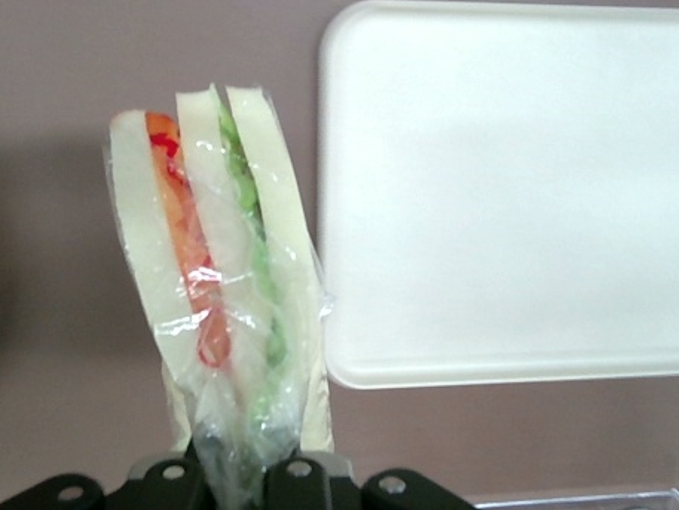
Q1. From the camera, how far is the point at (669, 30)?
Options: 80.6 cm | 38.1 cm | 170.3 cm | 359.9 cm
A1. 38.1 cm

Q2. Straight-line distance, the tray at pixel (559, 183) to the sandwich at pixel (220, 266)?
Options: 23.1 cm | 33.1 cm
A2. 33.1 cm

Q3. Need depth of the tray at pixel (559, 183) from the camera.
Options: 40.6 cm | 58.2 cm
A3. 40.6 cm

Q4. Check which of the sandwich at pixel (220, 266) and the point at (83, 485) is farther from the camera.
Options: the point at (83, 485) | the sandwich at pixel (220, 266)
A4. the sandwich at pixel (220, 266)

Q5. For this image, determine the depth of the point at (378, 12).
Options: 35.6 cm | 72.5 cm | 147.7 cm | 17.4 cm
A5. 35.6 cm

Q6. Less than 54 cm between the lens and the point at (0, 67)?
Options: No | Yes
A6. Yes

